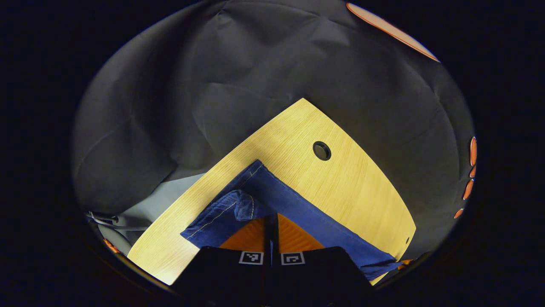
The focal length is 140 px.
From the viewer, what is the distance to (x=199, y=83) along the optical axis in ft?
1.258

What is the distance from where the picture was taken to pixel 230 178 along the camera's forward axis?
0.748 ft

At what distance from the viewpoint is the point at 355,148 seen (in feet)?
1.323

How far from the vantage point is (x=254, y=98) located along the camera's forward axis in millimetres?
464

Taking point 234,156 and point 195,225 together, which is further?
point 234,156

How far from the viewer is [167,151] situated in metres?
0.563

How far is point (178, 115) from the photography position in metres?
0.458

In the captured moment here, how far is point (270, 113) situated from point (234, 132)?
20.8 cm

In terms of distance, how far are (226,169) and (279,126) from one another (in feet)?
0.572

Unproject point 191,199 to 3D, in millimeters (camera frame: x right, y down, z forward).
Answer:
(-133, 80, 185)

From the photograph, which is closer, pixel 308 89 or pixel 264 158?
pixel 264 158

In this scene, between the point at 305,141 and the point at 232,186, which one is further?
the point at 305,141

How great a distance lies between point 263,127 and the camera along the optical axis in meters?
0.308

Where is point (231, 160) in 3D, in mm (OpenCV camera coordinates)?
(-77, 7, 245)

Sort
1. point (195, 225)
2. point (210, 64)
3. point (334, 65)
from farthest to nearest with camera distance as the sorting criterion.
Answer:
point (210, 64) → point (334, 65) → point (195, 225)

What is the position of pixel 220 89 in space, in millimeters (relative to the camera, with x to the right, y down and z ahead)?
(-194, -286, 427)

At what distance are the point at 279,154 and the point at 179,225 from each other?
25.0 centimetres

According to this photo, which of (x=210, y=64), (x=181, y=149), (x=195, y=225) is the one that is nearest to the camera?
(x=195, y=225)

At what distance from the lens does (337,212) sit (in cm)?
26.8

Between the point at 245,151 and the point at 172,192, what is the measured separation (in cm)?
85.9

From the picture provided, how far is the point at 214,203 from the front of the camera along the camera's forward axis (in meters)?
0.190

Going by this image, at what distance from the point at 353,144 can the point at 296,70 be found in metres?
0.332

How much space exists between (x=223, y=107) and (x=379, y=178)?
2.256ft
